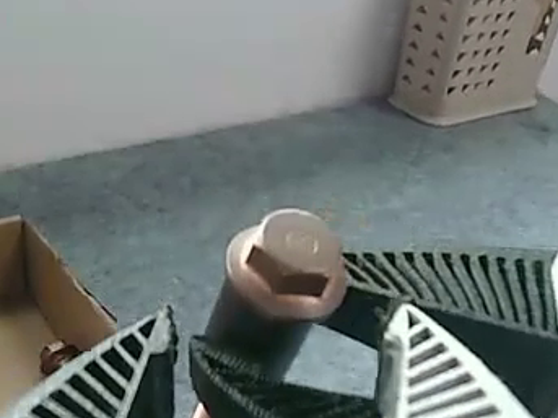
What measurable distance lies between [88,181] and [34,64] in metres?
0.091

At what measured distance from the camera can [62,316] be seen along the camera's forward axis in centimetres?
35.9

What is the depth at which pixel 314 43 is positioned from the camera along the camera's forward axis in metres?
0.663

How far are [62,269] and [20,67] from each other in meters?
0.212

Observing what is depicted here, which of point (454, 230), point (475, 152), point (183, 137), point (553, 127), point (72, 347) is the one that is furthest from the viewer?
point (553, 127)

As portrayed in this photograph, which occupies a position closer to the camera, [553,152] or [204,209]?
[204,209]

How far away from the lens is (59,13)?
0.497 m

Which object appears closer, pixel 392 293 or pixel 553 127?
pixel 392 293

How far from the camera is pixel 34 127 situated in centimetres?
52.9

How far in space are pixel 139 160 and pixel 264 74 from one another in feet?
0.493

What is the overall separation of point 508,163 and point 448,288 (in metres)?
0.522

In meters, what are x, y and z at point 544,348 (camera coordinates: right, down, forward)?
(0.045, 0.024, 0.131)

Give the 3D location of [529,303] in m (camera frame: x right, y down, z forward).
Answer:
(0.045, 0.017, 0.138)

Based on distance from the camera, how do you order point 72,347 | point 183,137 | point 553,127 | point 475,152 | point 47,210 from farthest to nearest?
1. point 553,127
2. point 475,152
3. point 183,137
4. point 47,210
5. point 72,347

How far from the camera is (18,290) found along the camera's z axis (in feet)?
1.322

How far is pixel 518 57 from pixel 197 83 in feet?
1.033

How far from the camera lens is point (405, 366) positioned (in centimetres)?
10.1

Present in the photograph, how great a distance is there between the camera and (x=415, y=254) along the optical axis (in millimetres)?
154

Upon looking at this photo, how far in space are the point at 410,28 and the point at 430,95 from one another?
6.2cm

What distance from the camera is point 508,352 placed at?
13.6cm

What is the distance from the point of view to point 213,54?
1.968 ft

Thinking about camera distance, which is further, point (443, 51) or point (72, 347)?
point (443, 51)

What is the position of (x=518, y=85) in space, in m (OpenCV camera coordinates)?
(0.230, -0.120, 0.748)
